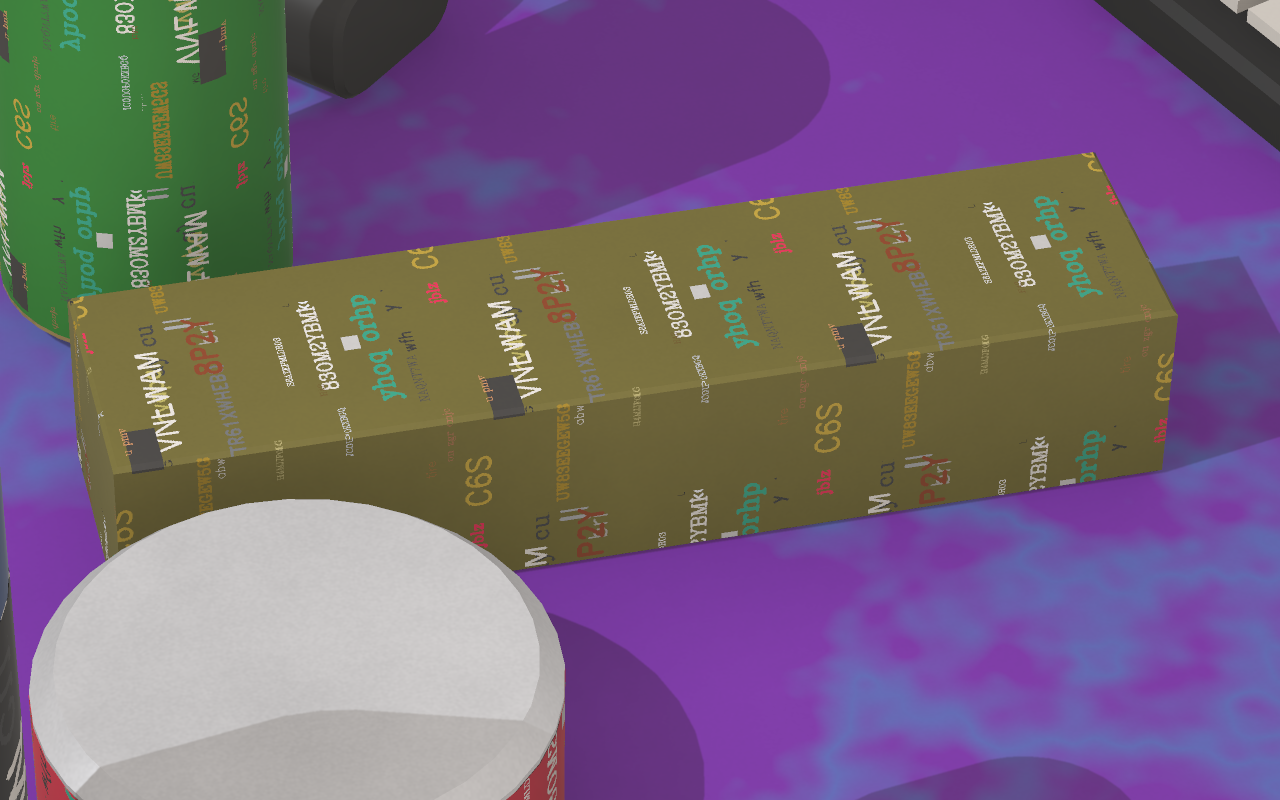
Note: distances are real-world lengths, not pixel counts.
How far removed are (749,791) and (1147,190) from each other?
178mm

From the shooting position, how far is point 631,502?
918 mm

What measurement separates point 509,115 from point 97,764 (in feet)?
0.733

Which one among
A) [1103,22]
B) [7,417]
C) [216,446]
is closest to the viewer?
[216,446]

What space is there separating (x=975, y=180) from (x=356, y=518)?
0.138m

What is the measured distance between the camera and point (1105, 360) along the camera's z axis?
3.030 ft

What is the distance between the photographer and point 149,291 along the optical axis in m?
0.920

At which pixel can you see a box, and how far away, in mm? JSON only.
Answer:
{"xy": [650, 370], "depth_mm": 906}

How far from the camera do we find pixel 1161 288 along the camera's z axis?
0.925 meters

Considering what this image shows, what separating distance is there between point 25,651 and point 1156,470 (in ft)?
0.654

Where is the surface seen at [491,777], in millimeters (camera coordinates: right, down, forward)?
(-23, 59, 836)

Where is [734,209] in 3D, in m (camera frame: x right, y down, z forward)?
(0.016, -0.033, 0.940)

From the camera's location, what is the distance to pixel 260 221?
0.954m

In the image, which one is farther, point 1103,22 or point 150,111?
point 1103,22

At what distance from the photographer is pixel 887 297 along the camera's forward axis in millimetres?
922

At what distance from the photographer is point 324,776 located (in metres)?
0.833

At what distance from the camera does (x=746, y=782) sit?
0.884 meters

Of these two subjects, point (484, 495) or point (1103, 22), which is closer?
point (484, 495)
